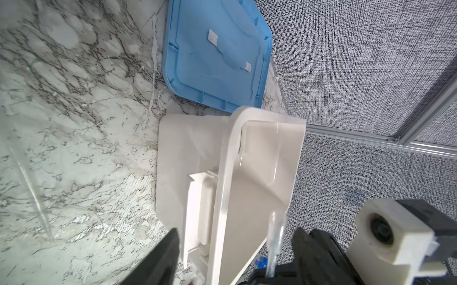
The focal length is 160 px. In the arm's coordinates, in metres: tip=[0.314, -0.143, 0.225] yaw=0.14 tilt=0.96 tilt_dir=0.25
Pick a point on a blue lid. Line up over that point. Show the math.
Blue lid: pixel (215, 54)
Going straight down, the gripper lands at: (98, 150)
Gap right in the picture ≈ 0.225 m
Gap up in the picture ≈ 0.128 m
Picture right, in the arm's axes = (cos(yaw), sin(yaw)) = (cos(0.14), sin(0.14)) = (0.990, 0.140)
Picture up, in the arm's axes = (-sin(yaw), cos(yaw)) = (-0.140, 0.990)
Move = gap right × picture right + gap up × picture up = 0.225 × (0.990, 0.140) + 0.128 × (-0.140, 0.990) = (0.205, 0.158) m
Goal = tip + move = (0.314, -0.143) + (0.205, 0.158) = (0.519, 0.015) m
Distance to move = √(0.205² + 0.158²) = 0.259 m
Lined up before moving (within 0.02 m)? 0.259 ≥ 0.02, so no
